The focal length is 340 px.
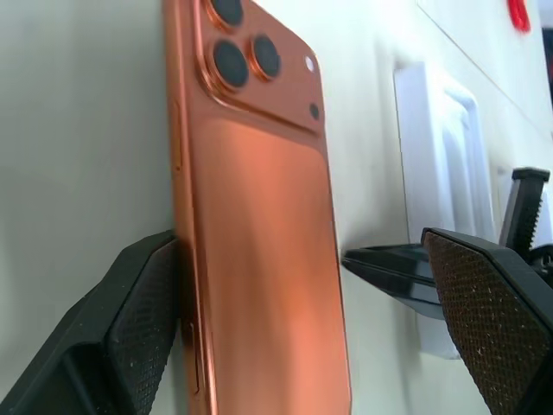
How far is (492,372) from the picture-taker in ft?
0.229

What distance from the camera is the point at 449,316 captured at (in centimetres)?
8.7

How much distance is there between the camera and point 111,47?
96 millimetres

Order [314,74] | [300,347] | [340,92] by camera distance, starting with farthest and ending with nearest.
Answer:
[340,92] > [314,74] > [300,347]

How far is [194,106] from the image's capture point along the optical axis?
0.088m

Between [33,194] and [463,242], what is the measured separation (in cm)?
10.4

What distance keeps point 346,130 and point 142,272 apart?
14.3 centimetres

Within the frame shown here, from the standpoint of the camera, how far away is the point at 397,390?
18.6 centimetres

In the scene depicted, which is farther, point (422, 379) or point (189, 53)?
point (422, 379)

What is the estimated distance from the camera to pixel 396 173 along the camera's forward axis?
215mm

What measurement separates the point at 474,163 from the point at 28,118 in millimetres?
291

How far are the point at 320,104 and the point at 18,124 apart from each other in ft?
0.329

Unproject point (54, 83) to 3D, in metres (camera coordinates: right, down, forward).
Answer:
(-0.057, -0.032, 0.086)

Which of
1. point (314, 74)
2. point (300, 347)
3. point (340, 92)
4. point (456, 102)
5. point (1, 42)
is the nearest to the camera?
point (1, 42)

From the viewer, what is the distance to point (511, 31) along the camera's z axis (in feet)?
1.622

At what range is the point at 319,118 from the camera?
13.7cm

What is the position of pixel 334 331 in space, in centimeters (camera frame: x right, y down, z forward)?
(2.1, 4.5, 12.3)

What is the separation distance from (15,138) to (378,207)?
168mm

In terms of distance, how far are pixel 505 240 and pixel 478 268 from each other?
12.8cm

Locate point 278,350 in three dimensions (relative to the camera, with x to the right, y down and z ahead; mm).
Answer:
(1, 42, 101)

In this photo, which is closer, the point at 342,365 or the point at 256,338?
the point at 256,338

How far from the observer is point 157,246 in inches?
3.04

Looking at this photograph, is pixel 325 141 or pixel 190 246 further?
pixel 325 141
